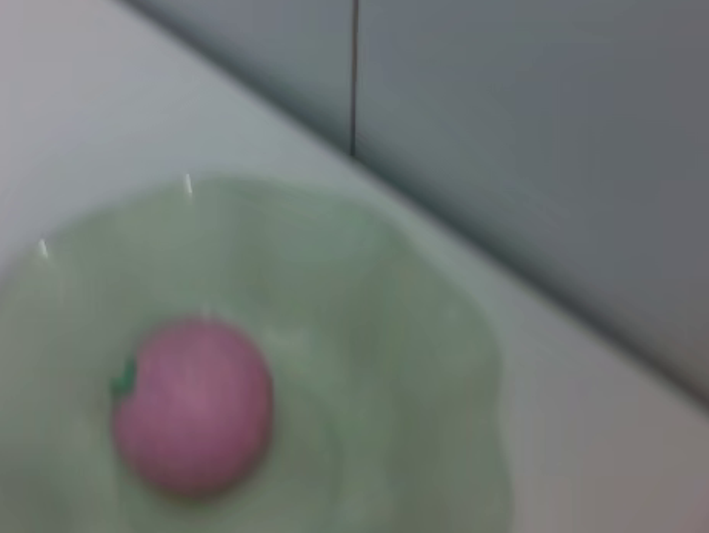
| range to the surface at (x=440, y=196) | 46.8 cm. |
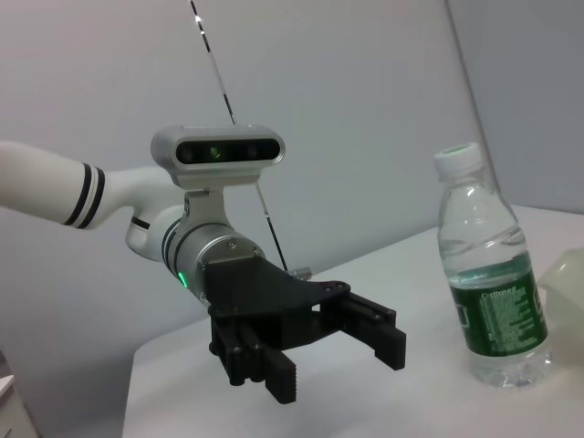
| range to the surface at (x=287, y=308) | 32.1 cm. |
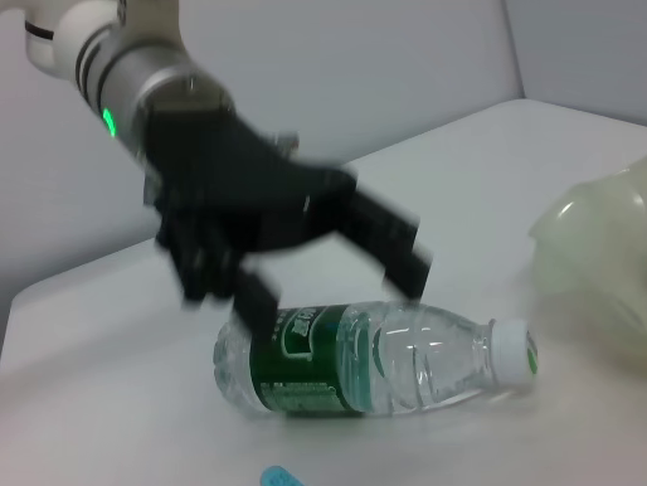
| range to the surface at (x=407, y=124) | 87.3 cm. |
